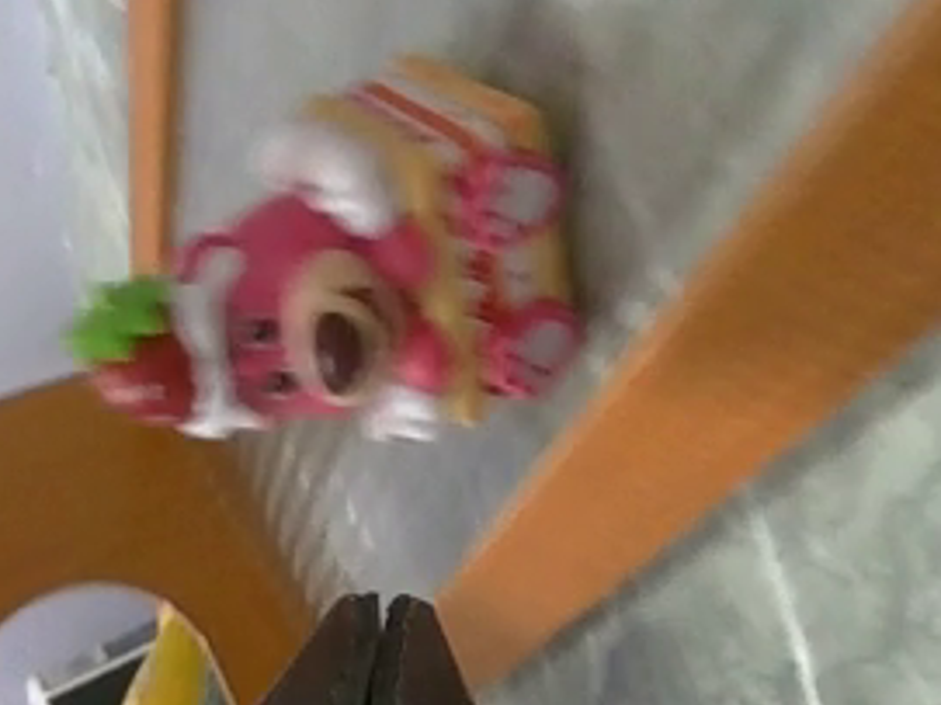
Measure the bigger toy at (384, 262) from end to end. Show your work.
True size ≈ 7.5 cm
Opposite edges: (96, 384), (560, 188)
Size in the image = √((560 − 96)² + (384 − 188)²) = 504 px
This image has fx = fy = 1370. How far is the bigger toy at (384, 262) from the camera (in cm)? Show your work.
Distance from the camera = focal length × true size / size in the image = 1370 × 7.5 / 504 = 20.4 cm
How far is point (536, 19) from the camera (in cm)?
20.5
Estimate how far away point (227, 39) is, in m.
0.35
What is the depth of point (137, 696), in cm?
63.5
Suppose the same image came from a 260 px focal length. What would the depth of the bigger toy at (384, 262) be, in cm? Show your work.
Distance from the camera = focal length × true size / size in the image = 260 × 7.5 / 504 = 3.9 cm
